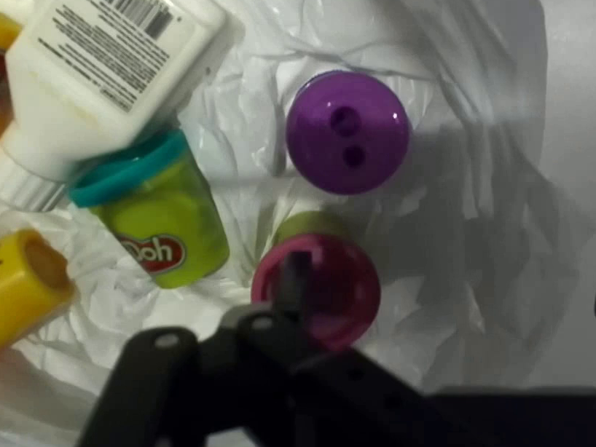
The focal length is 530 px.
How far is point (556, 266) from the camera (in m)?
0.196
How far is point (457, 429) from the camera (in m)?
0.076
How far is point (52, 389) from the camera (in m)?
0.240
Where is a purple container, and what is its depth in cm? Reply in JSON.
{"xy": [345, 119], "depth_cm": 19.4}
